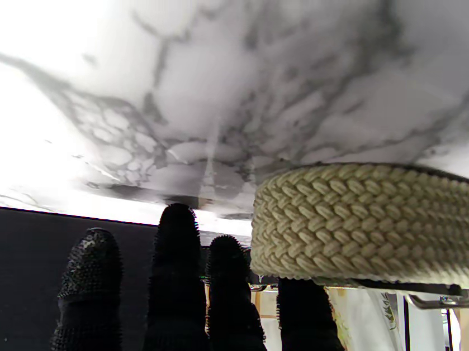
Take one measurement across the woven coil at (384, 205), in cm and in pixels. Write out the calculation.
Real size ≈ 3.0 cm
Opposite edges: (380, 280), (387, 164)
Apparent size = √((387 − 380)² + (280 − 164)²) = 116 px
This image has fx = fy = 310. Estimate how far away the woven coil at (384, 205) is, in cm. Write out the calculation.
Depth = focal length × real size ÷ apparent size = 310 × 3.0 ÷ 116 = 8.0 cm
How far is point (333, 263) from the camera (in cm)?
7.5
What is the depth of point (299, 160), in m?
0.080
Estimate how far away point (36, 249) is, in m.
0.163
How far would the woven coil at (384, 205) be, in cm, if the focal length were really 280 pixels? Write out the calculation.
Depth = focal length × real size ÷ apparent size = 280 × 3.0 ÷ 116 = 7.2 cm
